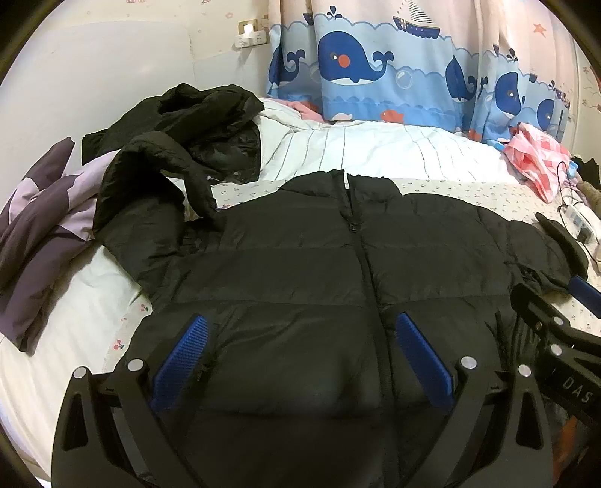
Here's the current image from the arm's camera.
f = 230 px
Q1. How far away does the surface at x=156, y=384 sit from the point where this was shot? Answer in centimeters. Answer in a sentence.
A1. The camera depth at the surface at x=156, y=384 is 6cm.

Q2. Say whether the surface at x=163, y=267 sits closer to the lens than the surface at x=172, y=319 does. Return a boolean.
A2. false

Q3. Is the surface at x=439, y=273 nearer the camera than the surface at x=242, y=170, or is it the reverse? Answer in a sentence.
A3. Of the surface at x=439, y=273 and the surface at x=242, y=170, the camera is closer to the surface at x=439, y=273.

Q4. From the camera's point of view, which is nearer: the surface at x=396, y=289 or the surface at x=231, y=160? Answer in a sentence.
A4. Of the surface at x=231, y=160 and the surface at x=396, y=289, the one nearer the lens is the surface at x=396, y=289.

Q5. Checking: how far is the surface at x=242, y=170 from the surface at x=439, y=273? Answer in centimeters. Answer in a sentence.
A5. The distance separating the surface at x=242, y=170 and the surface at x=439, y=273 is roughly 48cm.

